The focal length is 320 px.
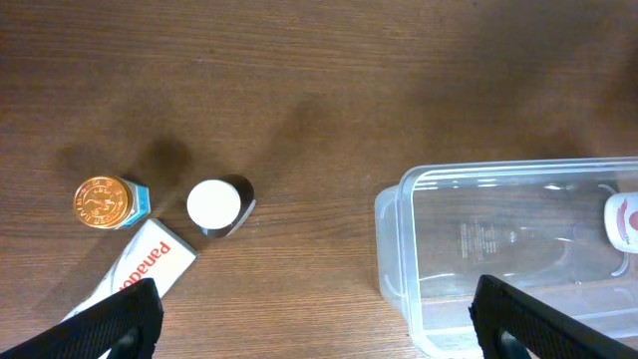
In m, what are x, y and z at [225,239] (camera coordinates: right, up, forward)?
(-0.087, -0.055, 0.299)

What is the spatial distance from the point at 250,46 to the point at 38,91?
0.196m

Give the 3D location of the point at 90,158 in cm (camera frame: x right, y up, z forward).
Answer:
(-20.8, 2.0, 29.0)

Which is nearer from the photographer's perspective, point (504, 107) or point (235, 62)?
point (235, 62)

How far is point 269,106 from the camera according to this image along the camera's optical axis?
12.58 inches

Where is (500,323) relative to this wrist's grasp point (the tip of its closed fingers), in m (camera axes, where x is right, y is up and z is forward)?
(0.047, -0.003, -0.014)

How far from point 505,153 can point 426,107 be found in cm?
10.3

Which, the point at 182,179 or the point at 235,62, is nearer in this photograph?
the point at 182,179

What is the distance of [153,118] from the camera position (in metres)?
0.302

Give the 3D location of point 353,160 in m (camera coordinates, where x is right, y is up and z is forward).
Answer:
(0.033, 0.020, 0.326)

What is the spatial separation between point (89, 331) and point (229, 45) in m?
0.306

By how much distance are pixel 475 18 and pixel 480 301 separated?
376mm

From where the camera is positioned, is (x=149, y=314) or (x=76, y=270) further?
(x=76, y=270)

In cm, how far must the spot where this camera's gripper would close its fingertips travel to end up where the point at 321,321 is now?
23.1

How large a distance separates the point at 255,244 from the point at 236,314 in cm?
6.4

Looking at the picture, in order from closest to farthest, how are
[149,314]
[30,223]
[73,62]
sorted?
1. [149,314]
2. [30,223]
3. [73,62]

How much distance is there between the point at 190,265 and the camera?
0.291 m

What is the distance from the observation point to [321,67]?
13.09 inches

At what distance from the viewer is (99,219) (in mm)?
238

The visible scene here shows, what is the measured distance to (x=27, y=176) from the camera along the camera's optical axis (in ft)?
0.919

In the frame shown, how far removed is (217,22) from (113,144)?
15.5cm

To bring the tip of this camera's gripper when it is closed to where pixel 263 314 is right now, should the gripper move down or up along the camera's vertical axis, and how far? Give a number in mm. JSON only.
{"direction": "down", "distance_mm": 90}

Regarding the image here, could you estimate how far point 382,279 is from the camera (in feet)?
1.040

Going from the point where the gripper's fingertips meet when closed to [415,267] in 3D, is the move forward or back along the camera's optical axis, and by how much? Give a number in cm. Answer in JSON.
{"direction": "forward", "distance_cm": 12.8}

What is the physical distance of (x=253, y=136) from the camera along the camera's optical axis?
314mm

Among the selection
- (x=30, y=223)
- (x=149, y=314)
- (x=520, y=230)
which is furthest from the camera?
(x=520, y=230)

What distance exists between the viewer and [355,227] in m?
0.318
